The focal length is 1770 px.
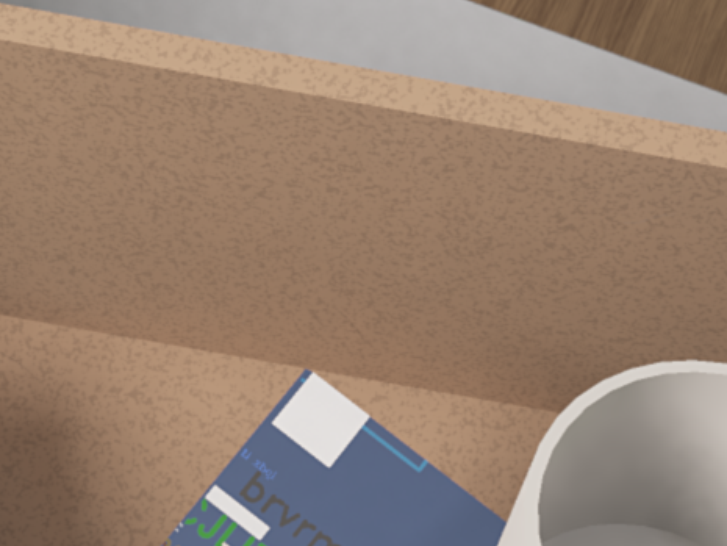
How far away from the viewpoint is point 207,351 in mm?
602

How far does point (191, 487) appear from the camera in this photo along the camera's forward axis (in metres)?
0.580

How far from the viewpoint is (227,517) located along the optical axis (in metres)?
0.447

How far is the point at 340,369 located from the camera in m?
0.597

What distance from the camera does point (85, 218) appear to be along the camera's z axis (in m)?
0.534

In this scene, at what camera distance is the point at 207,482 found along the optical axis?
0.581 m

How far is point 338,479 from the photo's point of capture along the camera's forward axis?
0.453 m

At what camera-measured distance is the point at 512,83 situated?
66.2 centimetres

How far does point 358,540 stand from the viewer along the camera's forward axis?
0.449m
